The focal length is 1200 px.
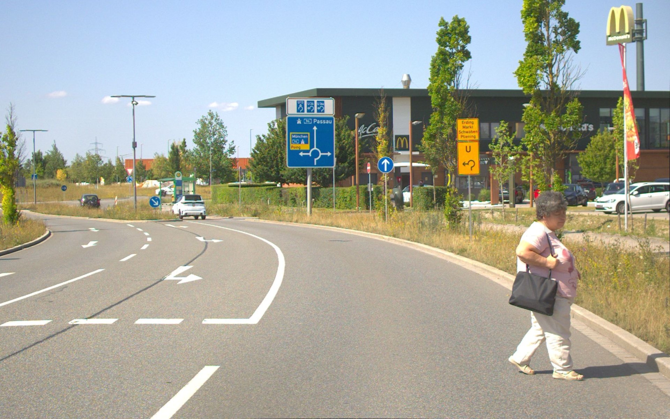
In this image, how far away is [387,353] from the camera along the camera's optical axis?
11.2m

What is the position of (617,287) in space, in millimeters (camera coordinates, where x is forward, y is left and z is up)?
(14960, -3567, -1026)

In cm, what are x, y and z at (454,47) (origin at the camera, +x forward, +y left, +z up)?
(3408, -346, 447)

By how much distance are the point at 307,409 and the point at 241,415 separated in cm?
51

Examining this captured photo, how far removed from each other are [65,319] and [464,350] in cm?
501

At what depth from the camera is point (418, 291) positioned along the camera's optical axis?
1794cm

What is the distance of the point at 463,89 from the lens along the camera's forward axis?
3348cm

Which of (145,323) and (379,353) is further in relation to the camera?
(145,323)

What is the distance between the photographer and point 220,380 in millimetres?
9507

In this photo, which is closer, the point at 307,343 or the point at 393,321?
the point at 307,343

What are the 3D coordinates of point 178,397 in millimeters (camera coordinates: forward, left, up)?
(8675, 1119, -1387)

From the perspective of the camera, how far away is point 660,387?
30.5 feet

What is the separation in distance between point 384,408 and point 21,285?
514 inches

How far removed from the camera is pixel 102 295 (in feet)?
56.3

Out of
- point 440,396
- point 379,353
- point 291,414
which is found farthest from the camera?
point 379,353

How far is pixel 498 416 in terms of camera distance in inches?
320

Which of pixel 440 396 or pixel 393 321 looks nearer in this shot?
pixel 440 396

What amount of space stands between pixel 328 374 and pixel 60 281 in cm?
1147

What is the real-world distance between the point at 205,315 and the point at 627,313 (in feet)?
16.1

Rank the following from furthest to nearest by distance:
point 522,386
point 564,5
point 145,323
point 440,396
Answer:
point 564,5 → point 145,323 → point 522,386 → point 440,396

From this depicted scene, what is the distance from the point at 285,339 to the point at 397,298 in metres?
4.77

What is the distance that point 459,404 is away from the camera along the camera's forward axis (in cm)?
841

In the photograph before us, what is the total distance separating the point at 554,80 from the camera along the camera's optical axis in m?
23.1
